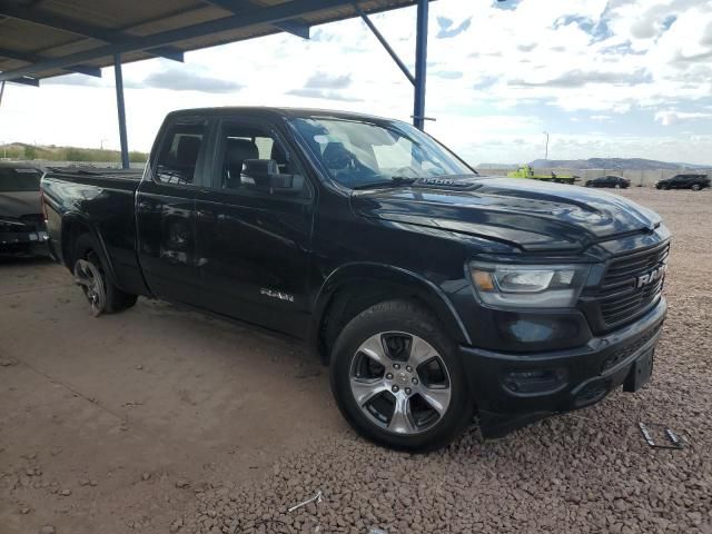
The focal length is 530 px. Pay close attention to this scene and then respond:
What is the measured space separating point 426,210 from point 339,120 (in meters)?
1.49

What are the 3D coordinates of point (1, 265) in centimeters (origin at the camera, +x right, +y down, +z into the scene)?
(-526, -2, 791)

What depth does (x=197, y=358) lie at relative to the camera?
4371mm

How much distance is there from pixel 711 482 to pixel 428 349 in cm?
159

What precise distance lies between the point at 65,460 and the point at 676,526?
3076 mm

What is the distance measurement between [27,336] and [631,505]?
490cm

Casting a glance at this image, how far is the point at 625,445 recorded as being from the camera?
3.07m

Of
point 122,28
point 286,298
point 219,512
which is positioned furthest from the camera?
point 122,28

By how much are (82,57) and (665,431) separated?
17009 millimetres

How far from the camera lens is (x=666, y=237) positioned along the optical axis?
316 centimetres

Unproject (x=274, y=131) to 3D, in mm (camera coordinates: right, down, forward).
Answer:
(-552, -913, 3598)

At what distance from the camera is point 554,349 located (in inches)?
98.8

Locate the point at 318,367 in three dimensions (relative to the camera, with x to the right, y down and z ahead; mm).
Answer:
(-295, 797, 4215)

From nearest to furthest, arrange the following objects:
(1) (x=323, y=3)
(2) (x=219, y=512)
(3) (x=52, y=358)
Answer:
(2) (x=219, y=512)
(3) (x=52, y=358)
(1) (x=323, y=3)

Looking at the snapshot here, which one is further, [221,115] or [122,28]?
[122,28]

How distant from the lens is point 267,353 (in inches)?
177

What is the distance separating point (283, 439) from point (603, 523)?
5.65 feet

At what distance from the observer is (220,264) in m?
3.79

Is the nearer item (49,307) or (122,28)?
(49,307)

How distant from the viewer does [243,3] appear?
34.0ft

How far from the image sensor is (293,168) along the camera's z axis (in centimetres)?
344

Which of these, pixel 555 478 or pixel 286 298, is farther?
pixel 286 298

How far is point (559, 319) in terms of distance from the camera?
2482 millimetres
